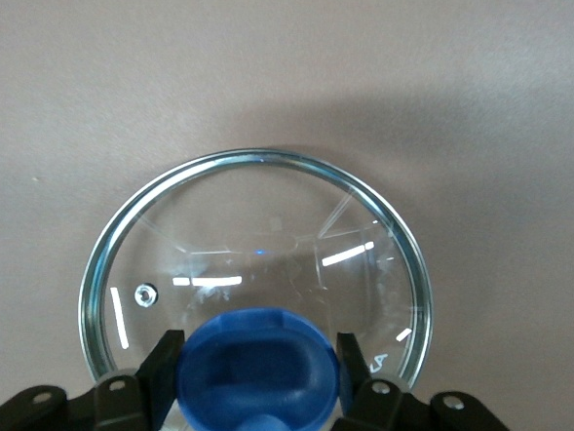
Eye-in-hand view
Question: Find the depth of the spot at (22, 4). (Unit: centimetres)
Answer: Close to 17.9 cm.

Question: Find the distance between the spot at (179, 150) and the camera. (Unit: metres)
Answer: 0.195 m.

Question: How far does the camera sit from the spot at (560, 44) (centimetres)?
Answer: Looks like 19.0 cm.

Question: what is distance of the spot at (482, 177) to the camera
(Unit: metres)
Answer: Depth: 0.202 m.

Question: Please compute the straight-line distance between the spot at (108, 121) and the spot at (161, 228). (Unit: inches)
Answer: 2.4 in

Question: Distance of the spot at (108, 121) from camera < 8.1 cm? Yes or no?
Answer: No

